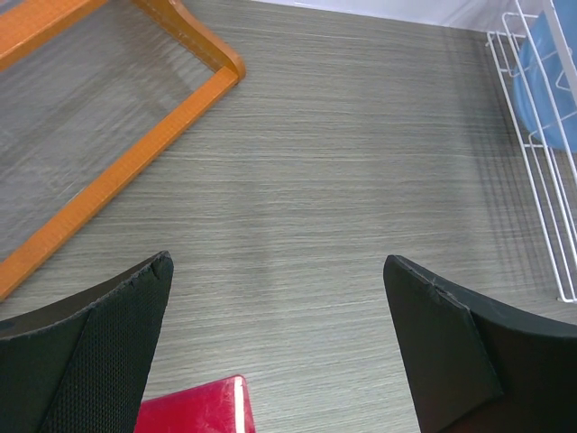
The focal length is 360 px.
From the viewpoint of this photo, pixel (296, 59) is 42.0cm away.
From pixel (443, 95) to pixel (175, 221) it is 37.1cm.
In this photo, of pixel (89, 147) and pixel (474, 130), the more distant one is pixel (474, 130).
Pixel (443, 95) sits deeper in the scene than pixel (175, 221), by 12.0cm.
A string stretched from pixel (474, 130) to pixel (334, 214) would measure 23.5cm.
